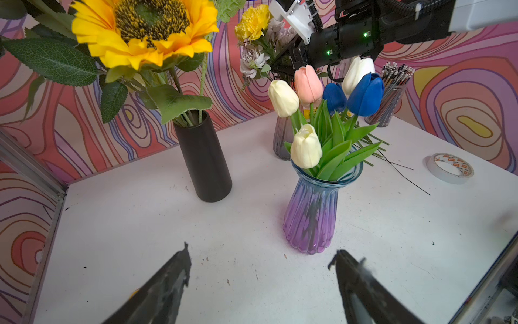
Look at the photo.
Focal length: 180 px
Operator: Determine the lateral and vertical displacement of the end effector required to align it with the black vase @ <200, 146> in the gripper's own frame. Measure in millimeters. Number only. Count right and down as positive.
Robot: [-120, 56]
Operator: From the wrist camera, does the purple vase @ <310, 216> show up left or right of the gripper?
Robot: right
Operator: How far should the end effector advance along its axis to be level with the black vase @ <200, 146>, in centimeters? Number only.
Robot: 27.5
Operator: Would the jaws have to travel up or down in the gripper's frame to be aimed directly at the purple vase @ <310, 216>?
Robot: down
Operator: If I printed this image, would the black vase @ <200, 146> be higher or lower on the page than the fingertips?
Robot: higher
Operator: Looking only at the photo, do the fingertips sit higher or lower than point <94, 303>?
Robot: higher
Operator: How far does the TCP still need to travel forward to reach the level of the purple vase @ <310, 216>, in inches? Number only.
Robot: 6.6
